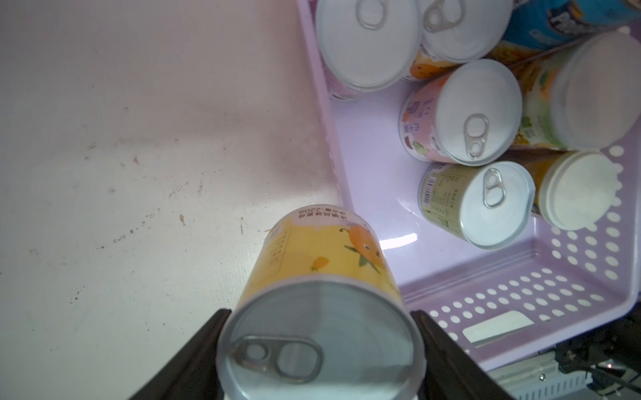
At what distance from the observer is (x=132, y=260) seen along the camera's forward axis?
0.220 meters

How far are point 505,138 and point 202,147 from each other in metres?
0.266

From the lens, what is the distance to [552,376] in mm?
332

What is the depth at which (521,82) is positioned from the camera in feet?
0.617

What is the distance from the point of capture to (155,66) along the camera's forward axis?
0.633ft

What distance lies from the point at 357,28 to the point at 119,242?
0.272 m

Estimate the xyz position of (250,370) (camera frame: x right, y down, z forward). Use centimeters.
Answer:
(-2.6, 5.9, 8.2)

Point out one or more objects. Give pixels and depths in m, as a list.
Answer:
- yellow-labelled can (323, 264): 0.084 m

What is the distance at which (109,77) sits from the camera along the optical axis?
190 mm

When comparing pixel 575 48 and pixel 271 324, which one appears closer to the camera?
pixel 271 324

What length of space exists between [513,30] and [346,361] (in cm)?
24.5

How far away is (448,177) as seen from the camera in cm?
21.4

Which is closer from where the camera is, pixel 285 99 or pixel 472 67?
pixel 472 67

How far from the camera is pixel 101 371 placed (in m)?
0.236

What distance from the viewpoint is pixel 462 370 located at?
0.209 feet

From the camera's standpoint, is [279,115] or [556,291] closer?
[279,115]

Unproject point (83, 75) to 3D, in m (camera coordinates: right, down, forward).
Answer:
(-0.199, -0.095, 0.187)

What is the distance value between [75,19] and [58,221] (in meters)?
0.162
